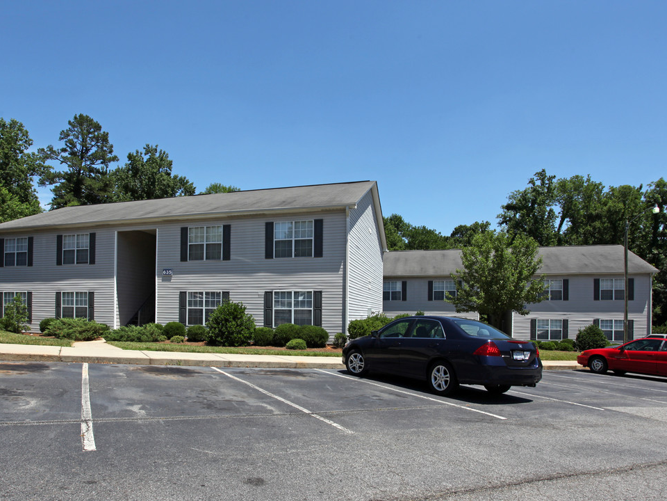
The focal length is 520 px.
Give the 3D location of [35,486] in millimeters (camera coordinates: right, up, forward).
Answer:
(-2496, -1967, 4279)

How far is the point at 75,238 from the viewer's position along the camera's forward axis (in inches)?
1009

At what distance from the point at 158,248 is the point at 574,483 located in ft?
71.7

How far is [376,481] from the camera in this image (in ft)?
16.3

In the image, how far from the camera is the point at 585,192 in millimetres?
62537

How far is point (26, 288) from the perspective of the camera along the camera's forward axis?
1031 inches

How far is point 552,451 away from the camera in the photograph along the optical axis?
6.47 metres

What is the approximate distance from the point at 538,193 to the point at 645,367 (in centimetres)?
4733

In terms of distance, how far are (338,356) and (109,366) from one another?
765 cm

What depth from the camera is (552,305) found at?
35.4 m

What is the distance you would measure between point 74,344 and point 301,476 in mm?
14928

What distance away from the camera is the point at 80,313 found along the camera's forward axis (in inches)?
986

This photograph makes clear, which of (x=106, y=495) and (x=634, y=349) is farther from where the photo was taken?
(x=634, y=349)

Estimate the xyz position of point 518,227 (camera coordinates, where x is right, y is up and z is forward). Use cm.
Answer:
(2154, 272, 6222)

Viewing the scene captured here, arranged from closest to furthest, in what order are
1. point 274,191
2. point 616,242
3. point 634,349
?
1. point 634,349
2. point 274,191
3. point 616,242

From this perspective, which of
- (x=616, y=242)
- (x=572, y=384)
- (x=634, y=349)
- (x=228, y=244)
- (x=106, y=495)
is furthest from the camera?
(x=616, y=242)

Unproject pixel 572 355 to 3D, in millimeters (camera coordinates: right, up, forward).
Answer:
(11314, -5002, 25456)

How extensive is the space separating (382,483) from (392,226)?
70708mm

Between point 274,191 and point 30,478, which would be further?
point 274,191

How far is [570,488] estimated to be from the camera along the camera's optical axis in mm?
5127

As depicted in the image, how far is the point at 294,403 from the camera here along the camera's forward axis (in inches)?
338

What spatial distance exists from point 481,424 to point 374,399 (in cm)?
218

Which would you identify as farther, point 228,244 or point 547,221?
point 547,221
